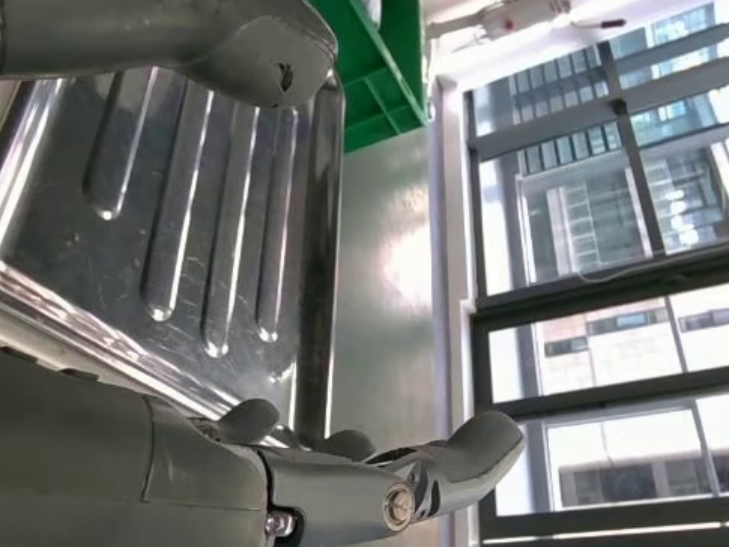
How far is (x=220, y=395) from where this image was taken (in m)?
0.31

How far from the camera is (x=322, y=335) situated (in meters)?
0.40

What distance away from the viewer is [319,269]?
423 millimetres

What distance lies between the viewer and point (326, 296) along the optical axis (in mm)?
412
